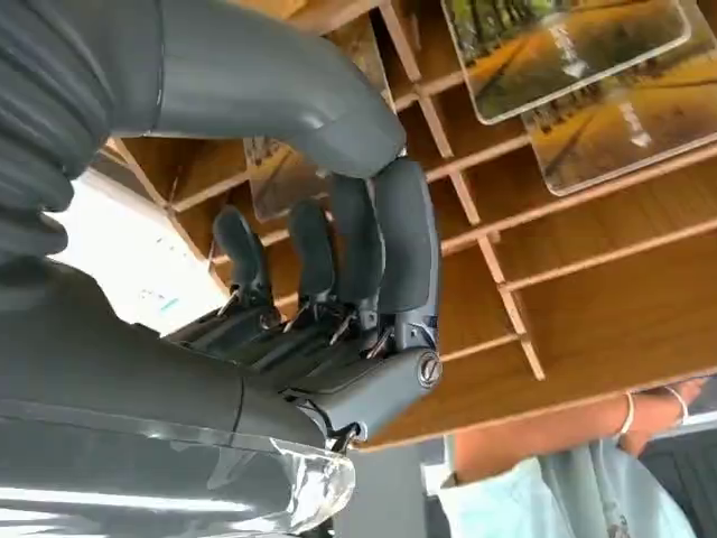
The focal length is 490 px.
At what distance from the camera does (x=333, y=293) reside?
15.7 cm

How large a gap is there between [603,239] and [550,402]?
73mm

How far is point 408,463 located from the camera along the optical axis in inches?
43.75

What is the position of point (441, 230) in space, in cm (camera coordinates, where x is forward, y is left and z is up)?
(17.6, -3.1, 1.4)

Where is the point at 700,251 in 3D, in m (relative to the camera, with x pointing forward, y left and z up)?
(0.196, -0.147, 0.007)

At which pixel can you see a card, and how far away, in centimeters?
[280,179], 15.9 centimeters

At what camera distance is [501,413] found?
203mm

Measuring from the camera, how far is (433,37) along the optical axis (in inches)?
6.16

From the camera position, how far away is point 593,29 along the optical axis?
0.399 ft

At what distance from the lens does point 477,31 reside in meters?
0.137

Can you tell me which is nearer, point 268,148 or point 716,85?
point 716,85

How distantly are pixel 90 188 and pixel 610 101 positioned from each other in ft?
0.785

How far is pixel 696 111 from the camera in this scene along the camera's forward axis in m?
0.122

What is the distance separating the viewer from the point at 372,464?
3.647ft

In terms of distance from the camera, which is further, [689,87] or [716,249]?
[716,249]

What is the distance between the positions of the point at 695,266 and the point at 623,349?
0.048 meters

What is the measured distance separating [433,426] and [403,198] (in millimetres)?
126

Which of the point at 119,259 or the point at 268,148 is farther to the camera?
the point at 119,259
